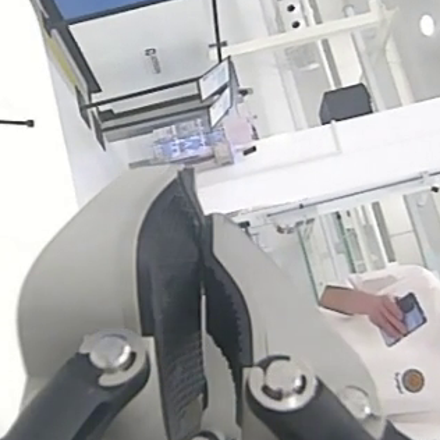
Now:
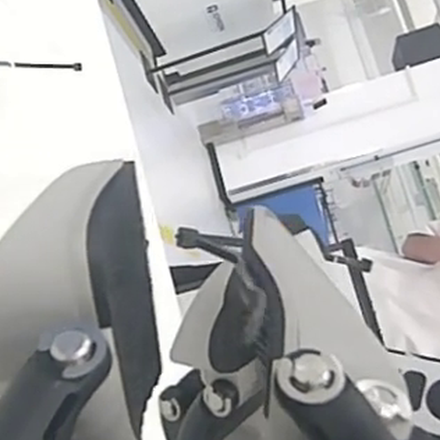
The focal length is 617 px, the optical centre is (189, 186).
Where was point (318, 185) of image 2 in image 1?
[244, 229]
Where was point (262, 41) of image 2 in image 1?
[197, 86]
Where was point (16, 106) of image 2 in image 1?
out of view
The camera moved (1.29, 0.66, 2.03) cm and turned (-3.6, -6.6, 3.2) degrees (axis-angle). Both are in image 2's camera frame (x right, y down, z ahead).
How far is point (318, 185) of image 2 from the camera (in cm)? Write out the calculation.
Same point in image 1: (244, 229)
Lens distortion: small
With the camera's turn undone = (244, 229) rotated by (3.6, 6.6, -3.2) degrees = (318, 185)
Shift in x = 318 - 318 = 0 px, too small to triangulate
Depth by eye ≈ 385.6 cm
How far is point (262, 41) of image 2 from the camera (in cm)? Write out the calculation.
Same point in image 1: (197, 86)
Lens distortion: small
With the camera's turn undone = (197, 86) rotated by (3.6, 6.6, -3.2) degrees = (262, 42)
Shift in y = 42 - 41 = 1 px, too small to triangulate
Depth by eye ≈ 347.7 cm
